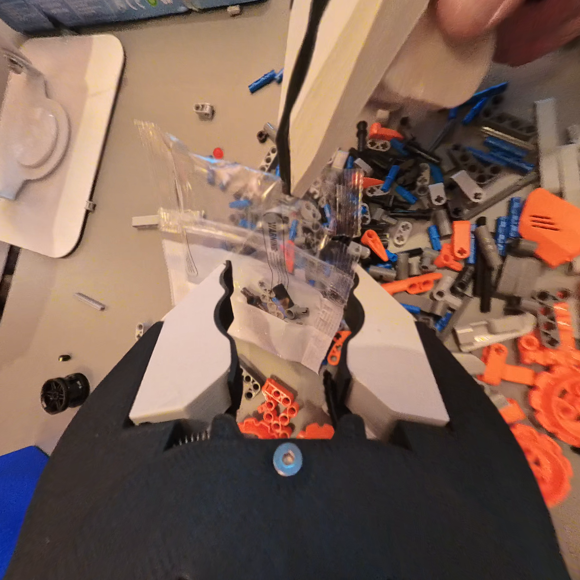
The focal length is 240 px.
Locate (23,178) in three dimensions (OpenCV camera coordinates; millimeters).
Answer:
(-279, -117, 255)

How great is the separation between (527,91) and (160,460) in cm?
24.8

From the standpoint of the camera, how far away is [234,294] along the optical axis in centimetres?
15.8

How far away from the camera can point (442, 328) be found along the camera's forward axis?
148mm

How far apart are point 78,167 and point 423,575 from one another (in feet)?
1.142

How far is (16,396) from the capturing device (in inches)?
9.89

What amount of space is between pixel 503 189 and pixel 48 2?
43.4cm

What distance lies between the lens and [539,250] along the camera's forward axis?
0.132 metres

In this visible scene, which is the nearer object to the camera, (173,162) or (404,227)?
(173,162)

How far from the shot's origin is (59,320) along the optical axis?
0.241 m

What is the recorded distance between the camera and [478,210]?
0.478 feet

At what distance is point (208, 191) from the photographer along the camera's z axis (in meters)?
0.122

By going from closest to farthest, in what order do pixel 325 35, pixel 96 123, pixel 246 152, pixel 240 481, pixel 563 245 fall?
1. pixel 240 481
2. pixel 325 35
3. pixel 563 245
4. pixel 246 152
5. pixel 96 123

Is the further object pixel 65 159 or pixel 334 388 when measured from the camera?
pixel 65 159

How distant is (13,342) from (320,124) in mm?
368

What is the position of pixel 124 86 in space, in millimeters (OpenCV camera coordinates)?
(-160, -197, 235)

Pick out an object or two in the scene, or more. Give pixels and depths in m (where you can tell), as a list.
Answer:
- black wheel [64, 392]: 0.207 m
- white board [62, 141]: 0.243 m
- clear plastic bag [251, 219]

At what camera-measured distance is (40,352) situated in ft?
0.805
